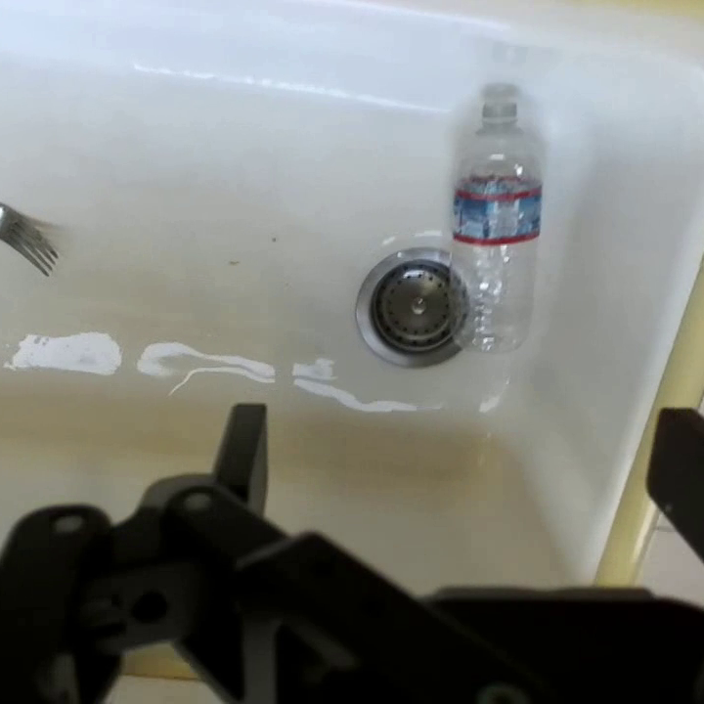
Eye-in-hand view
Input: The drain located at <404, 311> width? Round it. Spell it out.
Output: nine centimetres
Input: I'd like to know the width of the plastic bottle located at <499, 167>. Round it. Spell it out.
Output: six centimetres
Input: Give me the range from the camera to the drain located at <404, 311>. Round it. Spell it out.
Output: sixty-three centimetres
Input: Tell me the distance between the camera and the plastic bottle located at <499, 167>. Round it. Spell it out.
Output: fifty-four centimetres
